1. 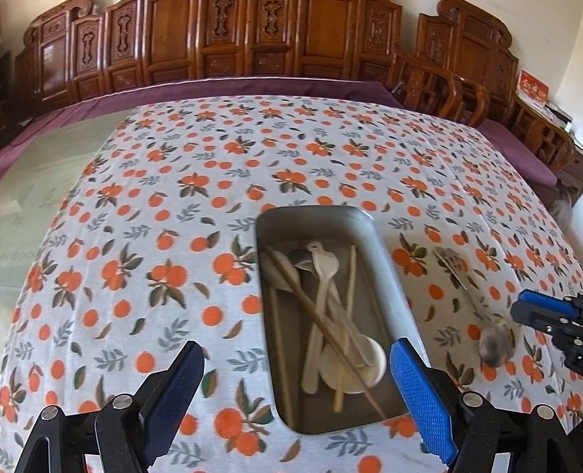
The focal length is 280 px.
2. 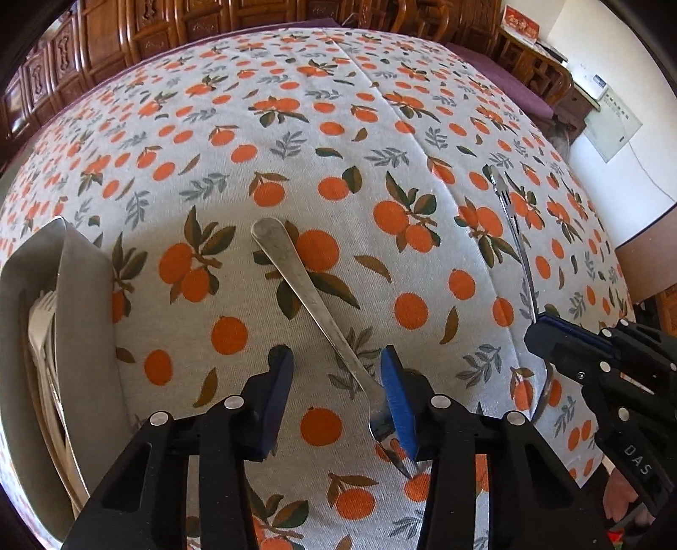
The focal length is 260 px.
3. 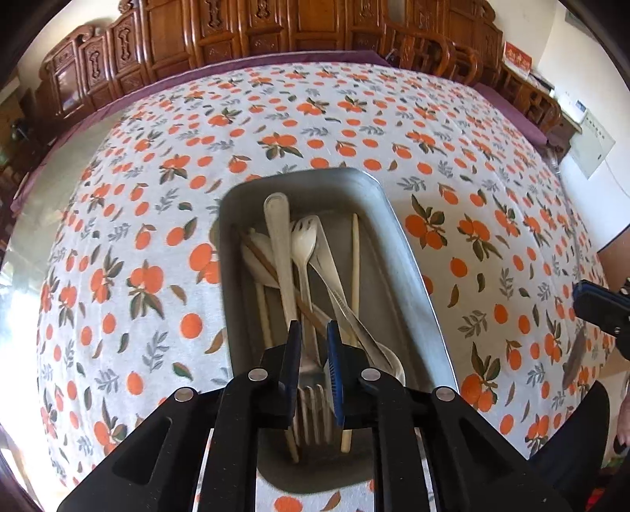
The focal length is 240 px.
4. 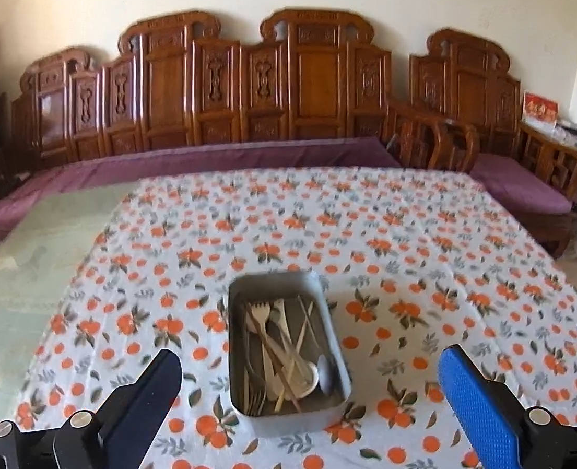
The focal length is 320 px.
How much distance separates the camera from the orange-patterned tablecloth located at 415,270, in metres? 0.518 metres
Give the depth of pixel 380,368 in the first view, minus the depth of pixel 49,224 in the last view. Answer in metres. -0.478 metres
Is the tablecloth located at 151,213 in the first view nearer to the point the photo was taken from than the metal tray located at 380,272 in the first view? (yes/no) no
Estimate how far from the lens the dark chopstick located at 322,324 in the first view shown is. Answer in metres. 0.241 metres
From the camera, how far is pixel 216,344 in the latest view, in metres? 0.400 metres
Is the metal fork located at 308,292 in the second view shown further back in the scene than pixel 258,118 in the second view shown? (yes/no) no
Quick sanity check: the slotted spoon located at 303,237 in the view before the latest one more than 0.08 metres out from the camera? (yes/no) yes
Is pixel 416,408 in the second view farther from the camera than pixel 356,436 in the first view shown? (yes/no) no
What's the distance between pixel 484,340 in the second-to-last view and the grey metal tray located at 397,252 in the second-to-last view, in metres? 0.123 metres
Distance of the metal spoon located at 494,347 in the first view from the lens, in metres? 0.233 metres
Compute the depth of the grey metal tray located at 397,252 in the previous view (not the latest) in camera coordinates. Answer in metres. 0.166 metres
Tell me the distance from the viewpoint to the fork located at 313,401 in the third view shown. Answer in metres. 0.145 metres
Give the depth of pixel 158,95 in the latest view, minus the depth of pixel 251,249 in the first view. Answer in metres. 1.030 metres
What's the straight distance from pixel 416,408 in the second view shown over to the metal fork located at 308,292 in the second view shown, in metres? 0.085 metres
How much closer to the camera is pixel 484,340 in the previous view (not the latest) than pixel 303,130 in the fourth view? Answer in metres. 1.258 metres
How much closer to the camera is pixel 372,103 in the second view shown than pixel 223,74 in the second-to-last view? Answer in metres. 0.194 metres
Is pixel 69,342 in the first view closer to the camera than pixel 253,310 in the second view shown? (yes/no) no
